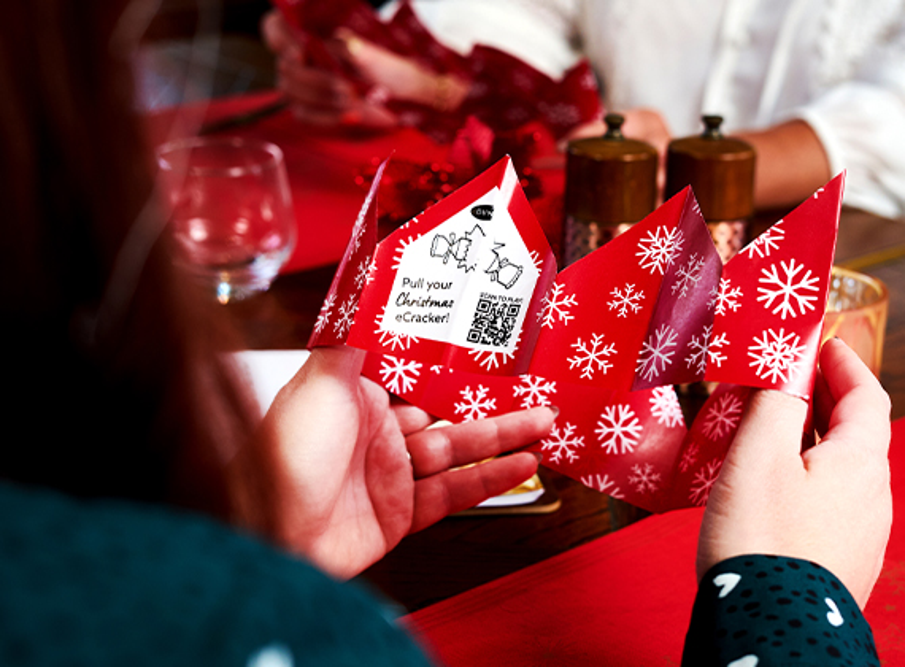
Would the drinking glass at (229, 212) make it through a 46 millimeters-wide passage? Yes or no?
no
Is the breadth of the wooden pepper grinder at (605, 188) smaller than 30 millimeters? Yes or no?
no
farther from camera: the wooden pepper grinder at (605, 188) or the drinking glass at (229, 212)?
The farther one is the drinking glass.
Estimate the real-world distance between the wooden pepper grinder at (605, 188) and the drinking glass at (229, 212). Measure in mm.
They're about 269 millimeters apart.
